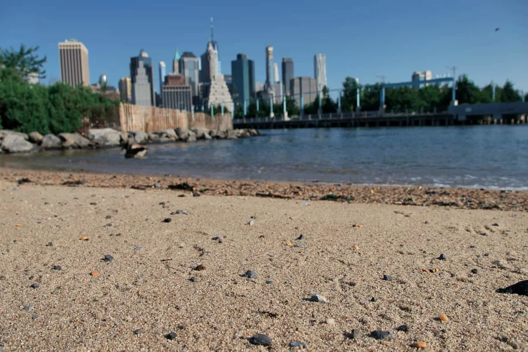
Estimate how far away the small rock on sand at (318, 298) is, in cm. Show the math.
Edge pixels: (310, 297), (326, 300)
Physical size ~ 11.7 cm
Apparent size = sqrt((326 - 310)**2 + (300 - 297)**2) = 16 px
Focal length ~ 450 px
Distance = focal length * physical size / apparent size = 450 * 11.7 / 16 = 329.1 cm
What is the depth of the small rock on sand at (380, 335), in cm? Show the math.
Edge pixels: (369, 334), (392, 334)
Physical size ~ 13.3 cm
Apparent size = 392 - 369 = 23 px
Distance = focal length * physical size / apparent size = 450 * 13.3 / 23 = 260.2 cm
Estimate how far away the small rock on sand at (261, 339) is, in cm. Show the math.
Edge pixels: (248, 338), (272, 342)
Physical size ~ 13.9 cm
Apparent size = sqrt((272 - 248)**2 + (342 - 338)**2) = 24 px
Distance = focal length * physical size / apparent size = 450 * 13.9 / 24 = 260.6 cm
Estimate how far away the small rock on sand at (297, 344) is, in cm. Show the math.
Edge pixels: (289, 344), (306, 345)
Physical size ~ 9.8 cm
Apparent size = sqrt((306 - 289)**2 + (345 - 344)**2) = 17 px
Distance = focal length * physical size / apparent size = 450 * 9.8 / 17 = 259.4 cm
